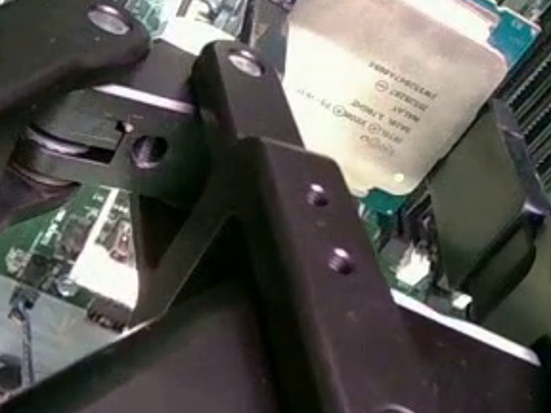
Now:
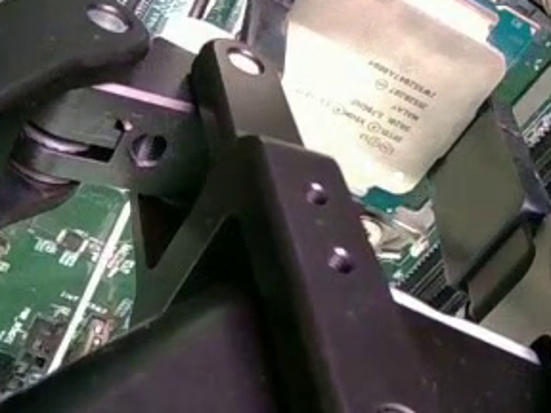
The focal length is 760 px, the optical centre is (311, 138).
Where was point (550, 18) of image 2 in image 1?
out of view
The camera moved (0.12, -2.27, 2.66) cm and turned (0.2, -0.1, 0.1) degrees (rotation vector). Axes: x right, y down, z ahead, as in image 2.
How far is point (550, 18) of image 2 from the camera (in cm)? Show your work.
Match in image 1: out of view, so can't triangulate
Estimated depth ~ 15.0 cm
